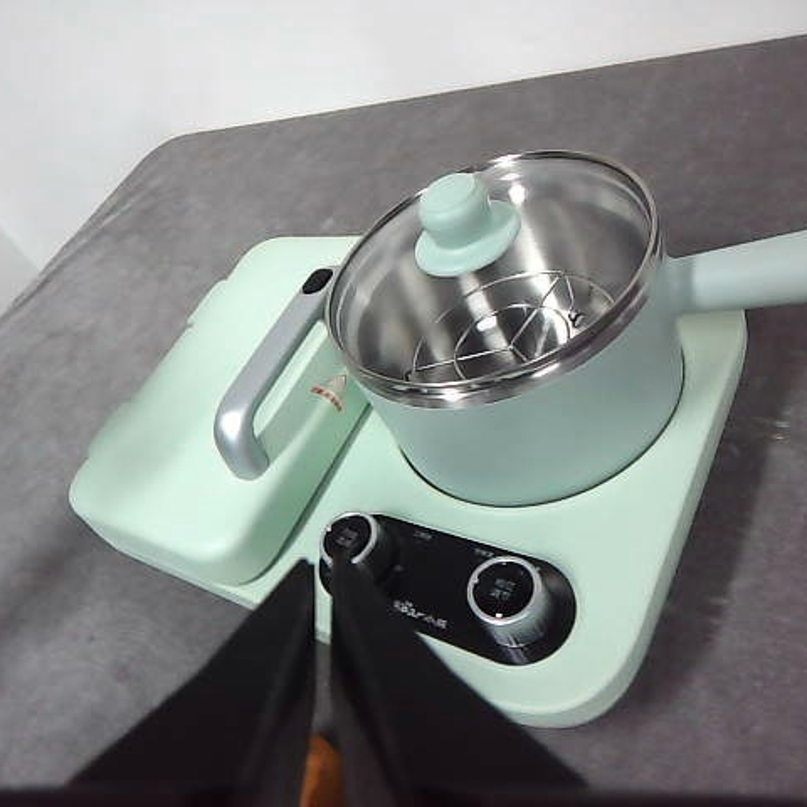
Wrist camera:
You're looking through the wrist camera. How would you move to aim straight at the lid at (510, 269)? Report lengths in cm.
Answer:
8.9 centimetres to the right and 0.1 centimetres up to line up with the lid at (510, 269).
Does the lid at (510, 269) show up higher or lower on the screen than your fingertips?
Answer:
The lid at (510, 269) is higher in the image.
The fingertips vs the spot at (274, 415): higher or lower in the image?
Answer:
In the image, the fingertips appear lower than the spot at (274, 415).
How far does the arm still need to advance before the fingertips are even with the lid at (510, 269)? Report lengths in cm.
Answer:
Around 25.0 centimetres to go.
